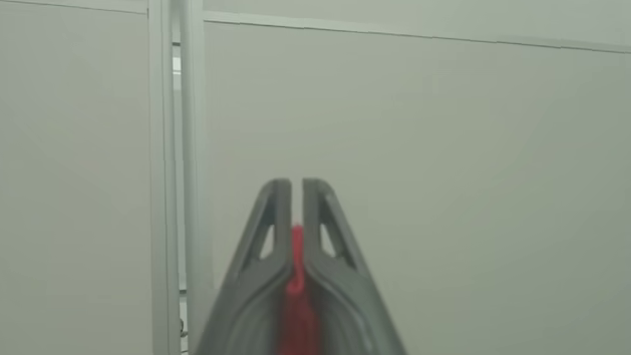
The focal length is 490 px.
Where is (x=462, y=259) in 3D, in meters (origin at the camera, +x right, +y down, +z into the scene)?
(0.171, 0.095, 0.580)

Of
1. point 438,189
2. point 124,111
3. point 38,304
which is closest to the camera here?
point 38,304

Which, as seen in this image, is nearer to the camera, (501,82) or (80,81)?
(80,81)

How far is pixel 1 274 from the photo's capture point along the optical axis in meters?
0.444

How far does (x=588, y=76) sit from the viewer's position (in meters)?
0.687

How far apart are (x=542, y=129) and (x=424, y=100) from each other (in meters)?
0.159

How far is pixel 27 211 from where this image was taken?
46.3 centimetres

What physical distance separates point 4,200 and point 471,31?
0.592 m

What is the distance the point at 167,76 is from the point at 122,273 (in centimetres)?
21.6

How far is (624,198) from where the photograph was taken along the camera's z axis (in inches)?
26.63

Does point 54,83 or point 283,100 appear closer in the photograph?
point 54,83

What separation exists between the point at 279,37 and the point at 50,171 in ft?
0.968

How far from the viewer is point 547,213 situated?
62.2cm

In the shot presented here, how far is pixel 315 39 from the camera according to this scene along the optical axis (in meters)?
0.605

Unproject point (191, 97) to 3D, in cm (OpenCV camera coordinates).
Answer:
(-13.8, -8.9, 54.2)

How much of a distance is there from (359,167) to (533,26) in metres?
0.346

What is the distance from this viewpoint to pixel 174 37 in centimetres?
55.5

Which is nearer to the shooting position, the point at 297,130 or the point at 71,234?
the point at 71,234

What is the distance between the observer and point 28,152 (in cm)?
47.6

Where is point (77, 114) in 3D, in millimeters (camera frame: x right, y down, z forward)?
(-245, -65, 499)

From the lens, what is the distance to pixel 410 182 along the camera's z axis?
594 mm

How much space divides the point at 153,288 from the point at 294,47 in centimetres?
31.8

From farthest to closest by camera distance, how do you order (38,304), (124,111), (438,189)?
1. (438,189)
2. (124,111)
3. (38,304)
